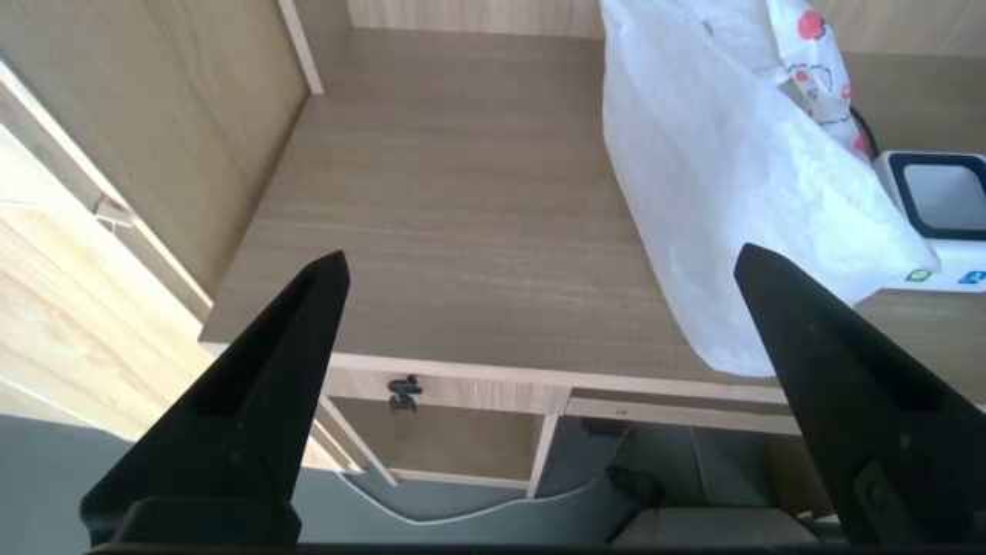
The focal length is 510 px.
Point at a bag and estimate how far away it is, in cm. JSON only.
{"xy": [741, 170], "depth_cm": 30.6}
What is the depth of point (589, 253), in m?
0.472
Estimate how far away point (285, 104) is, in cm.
55.8
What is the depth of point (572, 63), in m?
0.638
